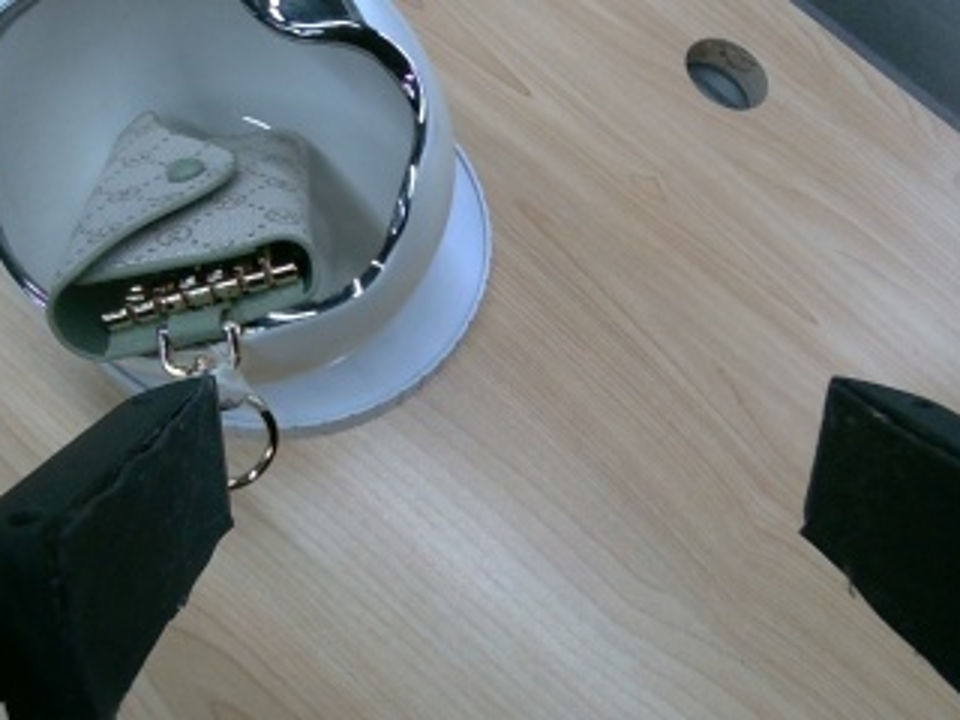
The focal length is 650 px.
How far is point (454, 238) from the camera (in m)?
0.268
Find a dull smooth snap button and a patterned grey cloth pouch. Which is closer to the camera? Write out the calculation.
Dull smooth snap button: pixel (184, 169), depth ≈ 17.8 cm
Patterned grey cloth pouch: pixel (190, 244), depth ≈ 15.7 cm
Compare the depths: 15.7 < 17.8
Closer: patterned grey cloth pouch
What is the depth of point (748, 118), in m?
0.344
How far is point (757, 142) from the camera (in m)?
0.339
